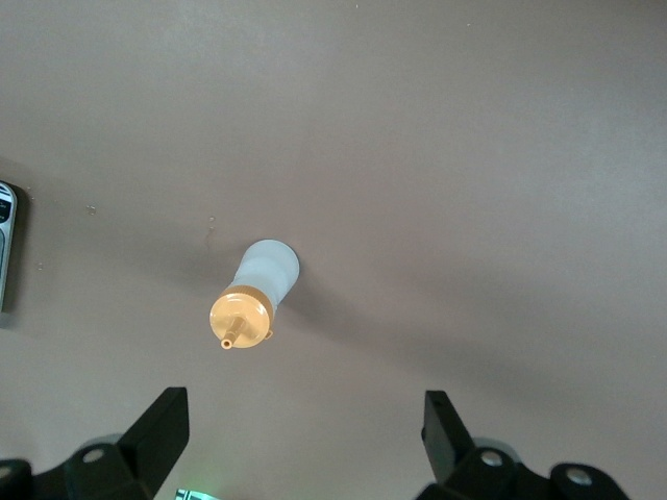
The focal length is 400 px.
Point 210,227 and point 189,316: distance?
1. 23.2 centimetres
2. 12.5 centimetres
3. 43.0 centimetres
Answer:
2
Please compute the straight-line distance between point 203,261 and point 586,413.
1. 53.6 centimetres
2. 26.5 centimetres
3. 76.2 centimetres
4. 37.7 centimetres
Answer:
1
With point 538,20 as zero, what's the depth of point 586,413?
1. 19.3 centimetres
2. 6.7 centimetres
3. 11.4 centimetres
Answer:
3
What distance is there between point 538,20 and point 602,425?
1. 72.4 centimetres
2. 50.7 centimetres
Answer:
2
Guess how far point 189,316 is from the lens.
1. 143.5 centimetres
2. 52.8 centimetres
3. 87.1 centimetres
Answer:
2
What's the distance to point 210,227 from the camera position?
1. 89.9 centimetres
2. 49.5 centimetres
Answer:
2
Is the gap between the camera and point 631,463 smaller than 33 centimetres?
1. No
2. Yes
Answer:
1
